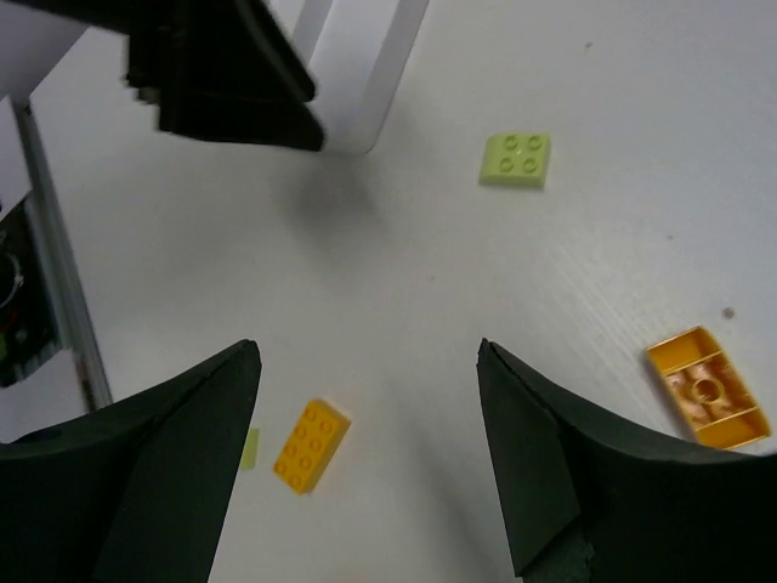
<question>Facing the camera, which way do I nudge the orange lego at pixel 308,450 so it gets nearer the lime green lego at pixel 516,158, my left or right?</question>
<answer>left</answer>
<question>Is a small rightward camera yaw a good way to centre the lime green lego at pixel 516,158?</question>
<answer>yes</answer>
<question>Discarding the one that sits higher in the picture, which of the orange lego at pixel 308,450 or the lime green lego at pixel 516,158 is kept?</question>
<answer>the orange lego</answer>
